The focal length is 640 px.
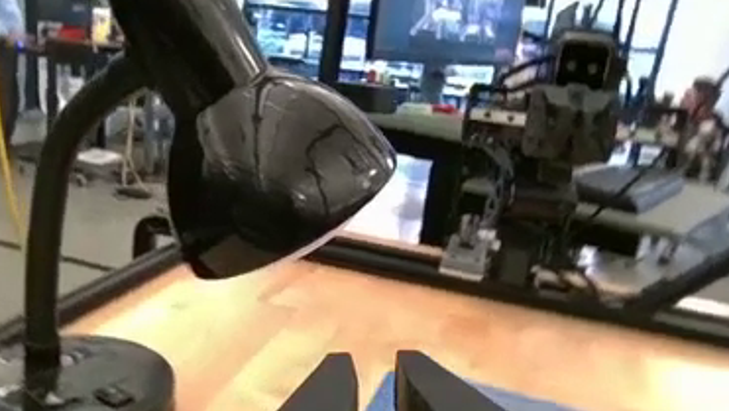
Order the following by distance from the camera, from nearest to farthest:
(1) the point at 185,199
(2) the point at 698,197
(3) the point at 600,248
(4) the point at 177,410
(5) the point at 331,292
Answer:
1. (1) the point at 185,199
2. (4) the point at 177,410
3. (5) the point at 331,292
4. (3) the point at 600,248
5. (2) the point at 698,197

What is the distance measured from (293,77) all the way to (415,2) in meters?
0.901

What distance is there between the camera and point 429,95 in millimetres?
1288

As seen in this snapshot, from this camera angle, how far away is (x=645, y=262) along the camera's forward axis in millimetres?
918

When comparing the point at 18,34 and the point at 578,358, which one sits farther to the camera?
the point at 18,34

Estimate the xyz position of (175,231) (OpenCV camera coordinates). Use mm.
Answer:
(-96, 13, 317)

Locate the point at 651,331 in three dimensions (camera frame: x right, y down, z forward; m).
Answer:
(0.299, 0.133, 0.683)

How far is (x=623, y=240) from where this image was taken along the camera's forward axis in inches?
36.78

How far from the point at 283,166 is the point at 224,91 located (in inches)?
1.79

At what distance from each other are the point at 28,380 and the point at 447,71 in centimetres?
109.3

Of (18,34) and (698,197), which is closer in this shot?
(698,197)

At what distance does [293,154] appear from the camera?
0.316 metres

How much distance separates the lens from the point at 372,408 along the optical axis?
0.438 meters

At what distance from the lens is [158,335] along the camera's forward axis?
0.506m

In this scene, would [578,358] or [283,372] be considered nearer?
[283,372]

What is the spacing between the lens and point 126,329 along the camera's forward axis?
0.507m

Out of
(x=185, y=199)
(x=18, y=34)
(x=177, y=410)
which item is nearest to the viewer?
(x=185, y=199)

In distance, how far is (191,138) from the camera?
309 millimetres

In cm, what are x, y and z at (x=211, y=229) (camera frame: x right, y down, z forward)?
(-7.6, 1.2, 30.8)

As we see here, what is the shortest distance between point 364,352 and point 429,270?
0.213m

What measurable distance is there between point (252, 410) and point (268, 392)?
26 millimetres

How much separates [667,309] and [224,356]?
48.1 cm

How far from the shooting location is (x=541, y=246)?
0.733 m
